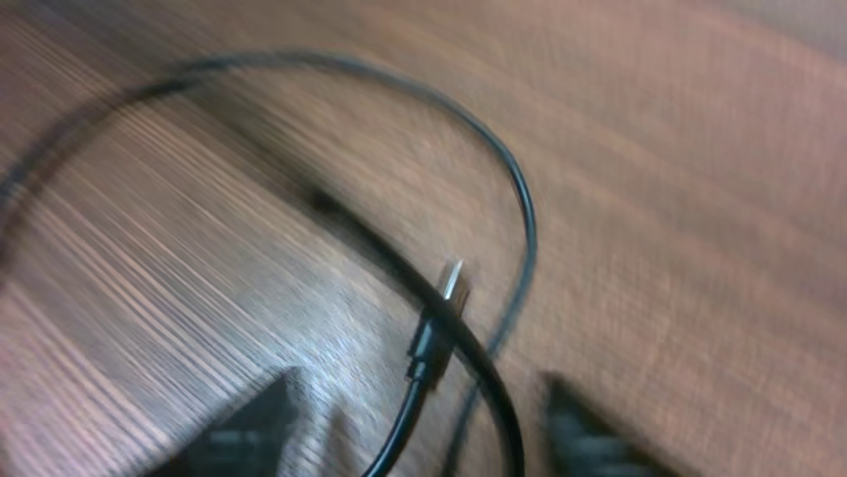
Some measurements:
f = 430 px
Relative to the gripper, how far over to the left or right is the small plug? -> 0.003 m to the right
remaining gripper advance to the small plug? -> approximately 0.030 m
